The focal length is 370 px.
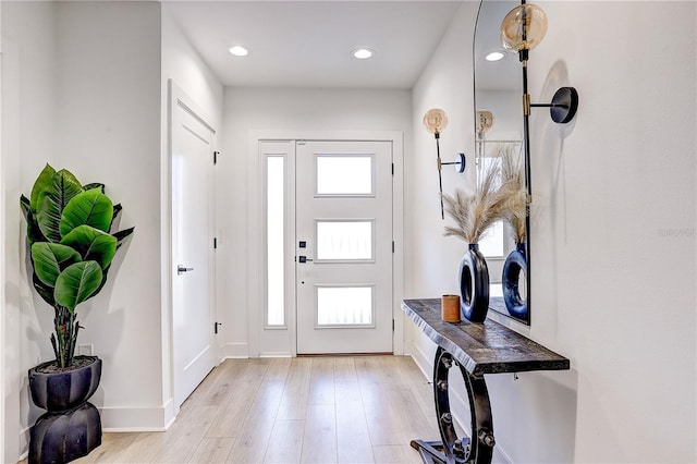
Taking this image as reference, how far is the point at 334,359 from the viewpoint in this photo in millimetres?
3469

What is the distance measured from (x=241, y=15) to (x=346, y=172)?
5.23 feet

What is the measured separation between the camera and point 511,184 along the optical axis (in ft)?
5.18

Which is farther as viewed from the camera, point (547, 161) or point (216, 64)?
point (216, 64)

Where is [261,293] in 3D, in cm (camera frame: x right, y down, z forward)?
(-82, 58, 353)

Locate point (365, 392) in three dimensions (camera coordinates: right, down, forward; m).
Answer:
(0.13, 1.19, 2.76)

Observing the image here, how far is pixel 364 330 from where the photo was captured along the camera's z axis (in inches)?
142

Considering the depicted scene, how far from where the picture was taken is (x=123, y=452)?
2.03 meters

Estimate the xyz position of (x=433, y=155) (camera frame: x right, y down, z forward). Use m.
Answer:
(0.66, -0.59, 2.87)

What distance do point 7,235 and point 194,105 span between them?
141 cm

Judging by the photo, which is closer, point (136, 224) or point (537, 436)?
point (537, 436)

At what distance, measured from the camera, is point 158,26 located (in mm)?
2250

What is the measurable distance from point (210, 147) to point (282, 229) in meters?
0.97

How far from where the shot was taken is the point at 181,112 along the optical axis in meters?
2.56

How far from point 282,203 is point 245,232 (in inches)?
17.7

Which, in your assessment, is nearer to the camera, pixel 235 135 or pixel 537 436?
pixel 537 436

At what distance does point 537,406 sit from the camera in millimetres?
1483

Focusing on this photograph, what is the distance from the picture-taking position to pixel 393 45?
276 cm

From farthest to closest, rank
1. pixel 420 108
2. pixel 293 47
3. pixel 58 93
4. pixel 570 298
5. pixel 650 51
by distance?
pixel 420 108, pixel 293 47, pixel 58 93, pixel 570 298, pixel 650 51

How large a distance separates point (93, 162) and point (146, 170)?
31 centimetres

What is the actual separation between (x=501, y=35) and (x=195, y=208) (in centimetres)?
236

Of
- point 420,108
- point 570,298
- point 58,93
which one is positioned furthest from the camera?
point 420,108

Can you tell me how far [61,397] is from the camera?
1.88m
